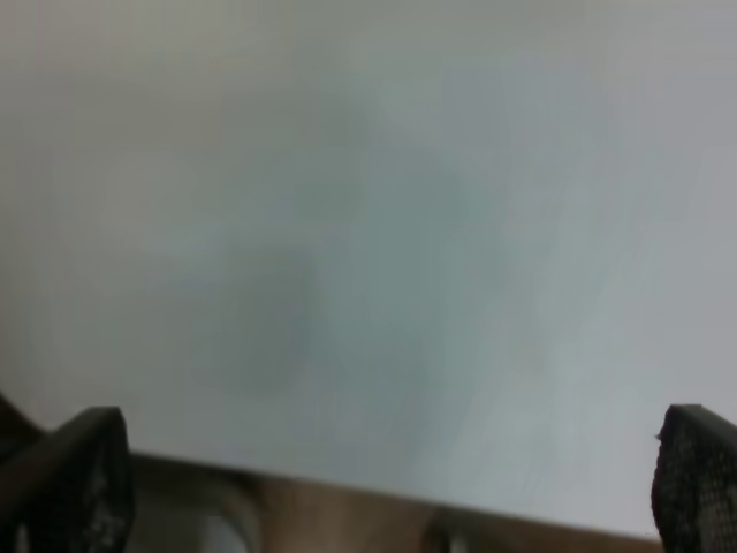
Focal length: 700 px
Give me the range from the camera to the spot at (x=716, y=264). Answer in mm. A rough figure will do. 321 mm
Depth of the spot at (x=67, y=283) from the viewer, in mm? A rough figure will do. 305 mm
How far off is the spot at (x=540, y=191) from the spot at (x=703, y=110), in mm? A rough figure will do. 83 mm
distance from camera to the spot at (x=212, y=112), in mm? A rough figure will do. 311 mm
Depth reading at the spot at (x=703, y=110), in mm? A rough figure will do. 323 mm
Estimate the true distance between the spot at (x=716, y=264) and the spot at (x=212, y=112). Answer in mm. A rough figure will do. 237 mm
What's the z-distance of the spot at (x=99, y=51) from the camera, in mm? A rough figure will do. 308 mm
